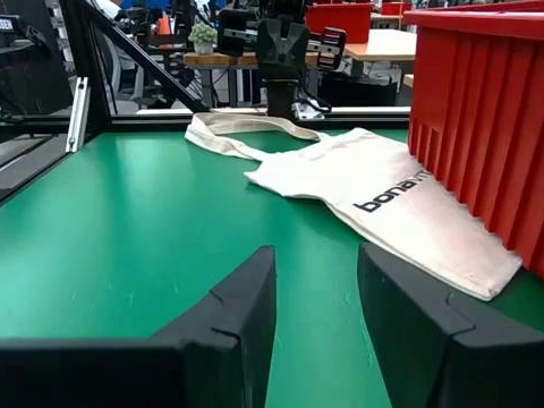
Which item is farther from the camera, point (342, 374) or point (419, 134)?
point (419, 134)

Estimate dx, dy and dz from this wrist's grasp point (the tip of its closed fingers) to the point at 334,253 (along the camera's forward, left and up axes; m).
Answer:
(0.265, -0.052, -0.031)

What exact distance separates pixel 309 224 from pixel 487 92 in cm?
22.9

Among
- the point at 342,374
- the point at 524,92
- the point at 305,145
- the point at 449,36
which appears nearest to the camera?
the point at 342,374

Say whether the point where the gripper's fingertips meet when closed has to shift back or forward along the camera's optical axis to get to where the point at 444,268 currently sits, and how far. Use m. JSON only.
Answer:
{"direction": "forward", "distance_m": 0.234}

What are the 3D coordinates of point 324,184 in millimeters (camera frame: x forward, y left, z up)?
(493, -71, 27)

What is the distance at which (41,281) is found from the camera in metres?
0.348

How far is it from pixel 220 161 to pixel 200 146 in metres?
0.090

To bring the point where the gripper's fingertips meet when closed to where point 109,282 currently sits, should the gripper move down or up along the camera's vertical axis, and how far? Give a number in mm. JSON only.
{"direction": "down", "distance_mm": 55}

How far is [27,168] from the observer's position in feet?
1.949

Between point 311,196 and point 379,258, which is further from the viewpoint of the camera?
point 311,196

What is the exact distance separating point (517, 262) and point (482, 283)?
0.055 meters

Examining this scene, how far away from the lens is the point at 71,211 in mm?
468

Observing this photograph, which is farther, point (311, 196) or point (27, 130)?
point (27, 130)

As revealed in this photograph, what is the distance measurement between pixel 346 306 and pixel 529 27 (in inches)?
12.49

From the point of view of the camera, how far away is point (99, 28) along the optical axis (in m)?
0.676

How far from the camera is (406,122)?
0.722 meters

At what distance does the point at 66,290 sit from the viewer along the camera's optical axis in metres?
0.336

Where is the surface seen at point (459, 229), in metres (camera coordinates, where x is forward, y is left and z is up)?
(0.397, -0.205, -0.028)

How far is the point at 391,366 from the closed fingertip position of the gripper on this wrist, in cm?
5.7

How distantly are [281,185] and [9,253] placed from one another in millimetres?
321

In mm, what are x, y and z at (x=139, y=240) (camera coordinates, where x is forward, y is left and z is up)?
(407, 145, -41)

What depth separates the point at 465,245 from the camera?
0.372 meters

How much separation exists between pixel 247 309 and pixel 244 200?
418 mm

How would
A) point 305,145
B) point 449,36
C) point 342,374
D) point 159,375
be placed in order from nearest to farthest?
point 159,375 → point 342,374 → point 449,36 → point 305,145

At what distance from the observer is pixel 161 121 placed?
0.761 meters

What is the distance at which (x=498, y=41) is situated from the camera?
33.6 cm
